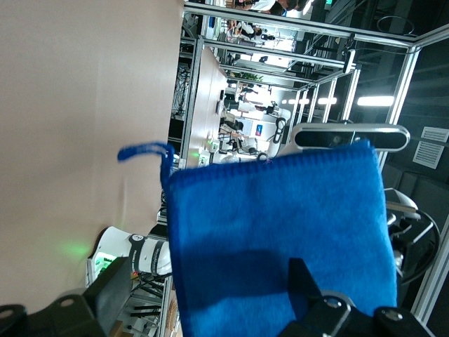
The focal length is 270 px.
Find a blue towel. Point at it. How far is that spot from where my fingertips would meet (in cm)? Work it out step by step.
Where the fingertips would meet: at (209, 274), depth ≈ 16.4 cm
Blue towel: at (311, 206), depth ≈ 15.5 cm
Ahead = object depth − fingertip depth = 15.5 − 16.4 = -0.9 cm
Right of the fingertips ≈ 5.8 cm
Down from the fingertips ≈ -4.2 cm
Straight-line distance = √(ahead² + right² + down²) = √((-0.9)² + 5.8² + (-4.2)²) = 7.2 cm
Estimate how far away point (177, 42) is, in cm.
138.5
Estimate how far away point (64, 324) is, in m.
0.091
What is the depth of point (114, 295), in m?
0.129
